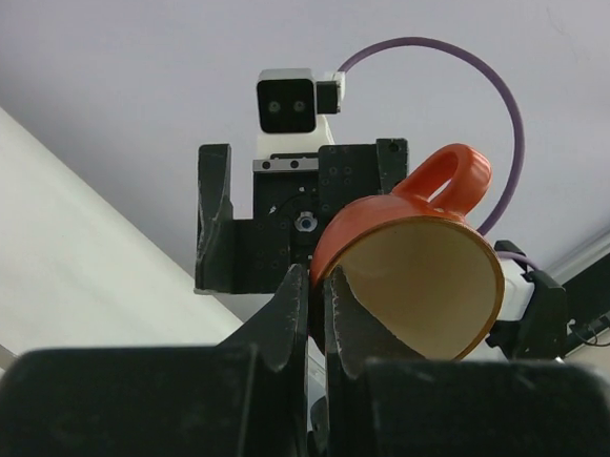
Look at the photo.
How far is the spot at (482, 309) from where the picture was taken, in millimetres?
Maybe 139 millimetres.
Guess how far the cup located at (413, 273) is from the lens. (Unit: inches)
About 5.7 inches from the camera.
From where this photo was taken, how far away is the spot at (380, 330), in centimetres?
It's 8.7 centimetres away.
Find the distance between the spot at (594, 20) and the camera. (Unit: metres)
It's roughly 0.639 metres from the lens.
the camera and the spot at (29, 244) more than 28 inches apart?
No.
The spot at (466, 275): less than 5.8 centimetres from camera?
No.
